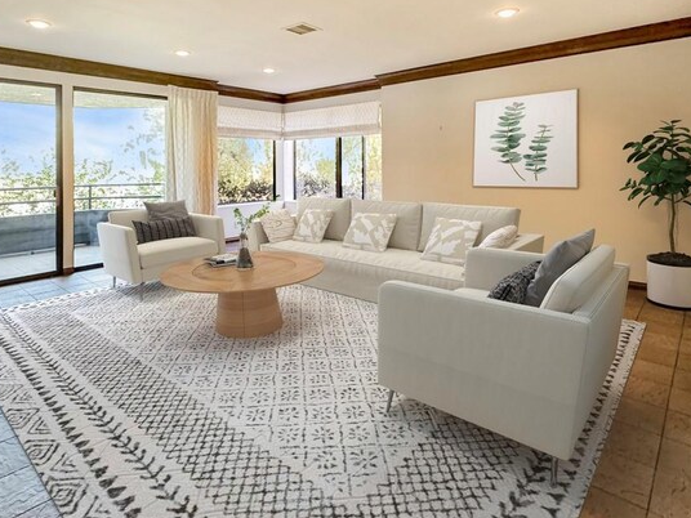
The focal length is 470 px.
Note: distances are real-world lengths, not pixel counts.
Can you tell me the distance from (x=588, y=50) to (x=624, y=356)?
3.08 meters

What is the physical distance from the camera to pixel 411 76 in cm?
590

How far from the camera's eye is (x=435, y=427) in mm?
2216

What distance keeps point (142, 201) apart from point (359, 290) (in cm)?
373

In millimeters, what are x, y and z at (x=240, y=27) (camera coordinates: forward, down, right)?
(4047, -1989, -908)

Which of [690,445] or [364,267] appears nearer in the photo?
[690,445]

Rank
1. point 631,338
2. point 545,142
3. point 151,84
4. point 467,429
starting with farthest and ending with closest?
point 151,84 > point 545,142 > point 631,338 > point 467,429

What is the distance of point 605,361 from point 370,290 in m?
2.20

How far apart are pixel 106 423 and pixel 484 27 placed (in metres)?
4.16

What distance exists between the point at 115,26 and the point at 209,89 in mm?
2597

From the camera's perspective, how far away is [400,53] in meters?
5.03

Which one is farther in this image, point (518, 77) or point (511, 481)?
point (518, 77)

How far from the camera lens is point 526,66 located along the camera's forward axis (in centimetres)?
502

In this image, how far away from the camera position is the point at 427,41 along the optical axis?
15.1 feet

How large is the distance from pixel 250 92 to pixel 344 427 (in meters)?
6.27

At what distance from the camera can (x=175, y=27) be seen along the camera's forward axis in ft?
13.3

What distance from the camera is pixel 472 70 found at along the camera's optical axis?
5390 millimetres

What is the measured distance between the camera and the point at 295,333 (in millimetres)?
3452

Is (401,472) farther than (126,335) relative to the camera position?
No

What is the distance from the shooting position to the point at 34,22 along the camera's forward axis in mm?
3880

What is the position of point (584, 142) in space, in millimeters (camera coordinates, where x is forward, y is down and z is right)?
(4742, -1159, 2378)

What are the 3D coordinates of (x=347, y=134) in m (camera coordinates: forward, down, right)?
(7.01, -1.85, 0.02)

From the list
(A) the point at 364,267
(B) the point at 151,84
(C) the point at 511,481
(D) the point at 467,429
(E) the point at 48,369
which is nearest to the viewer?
(C) the point at 511,481
